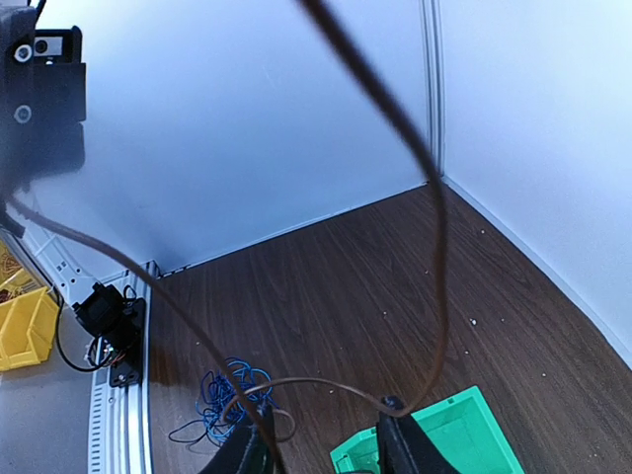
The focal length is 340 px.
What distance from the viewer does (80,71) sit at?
10.9 centimetres

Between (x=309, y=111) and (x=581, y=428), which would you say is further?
(x=309, y=111)

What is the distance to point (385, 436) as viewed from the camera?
0.080 metres

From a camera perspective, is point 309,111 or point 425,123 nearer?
point 309,111

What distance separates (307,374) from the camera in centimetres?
45.4

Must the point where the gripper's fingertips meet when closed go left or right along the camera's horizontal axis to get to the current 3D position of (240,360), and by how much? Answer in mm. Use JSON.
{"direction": "left", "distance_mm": 127}

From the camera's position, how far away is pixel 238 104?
57.8cm

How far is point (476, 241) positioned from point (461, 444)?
377 mm

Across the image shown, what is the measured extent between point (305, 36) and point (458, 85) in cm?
32.4

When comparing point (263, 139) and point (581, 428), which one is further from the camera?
point (263, 139)

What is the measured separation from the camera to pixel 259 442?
0.243 feet

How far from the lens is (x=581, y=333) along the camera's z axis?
0.398 m

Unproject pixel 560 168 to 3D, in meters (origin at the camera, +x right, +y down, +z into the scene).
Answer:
(0.380, -0.105, 0.432)

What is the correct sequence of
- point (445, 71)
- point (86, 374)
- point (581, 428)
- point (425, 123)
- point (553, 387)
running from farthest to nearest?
point (425, 123), point (445, 71), point (86, 374), point (553, 387), point (581, 428)

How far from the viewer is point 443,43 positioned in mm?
588

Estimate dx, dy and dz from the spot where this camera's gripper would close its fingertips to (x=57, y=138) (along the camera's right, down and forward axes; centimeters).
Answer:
(-10.7, -9.3, 0.9)

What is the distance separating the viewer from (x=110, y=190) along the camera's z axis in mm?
581

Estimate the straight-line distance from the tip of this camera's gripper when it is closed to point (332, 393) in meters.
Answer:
0.372

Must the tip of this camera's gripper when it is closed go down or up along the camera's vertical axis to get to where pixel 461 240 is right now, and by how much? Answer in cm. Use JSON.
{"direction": "up", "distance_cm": 4.4}

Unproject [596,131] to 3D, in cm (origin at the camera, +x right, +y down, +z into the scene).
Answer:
(38.3, -14.3, 34.0)

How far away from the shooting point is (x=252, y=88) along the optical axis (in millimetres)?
568

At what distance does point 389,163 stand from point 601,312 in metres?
0.553

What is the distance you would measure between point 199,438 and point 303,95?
0.613m

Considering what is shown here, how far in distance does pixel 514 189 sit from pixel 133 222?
0.773 meters

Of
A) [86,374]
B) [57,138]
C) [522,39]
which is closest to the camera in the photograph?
[57,138]

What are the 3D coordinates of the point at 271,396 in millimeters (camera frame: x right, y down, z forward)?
(-71, 230, 436)

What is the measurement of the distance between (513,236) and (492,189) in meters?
0.108
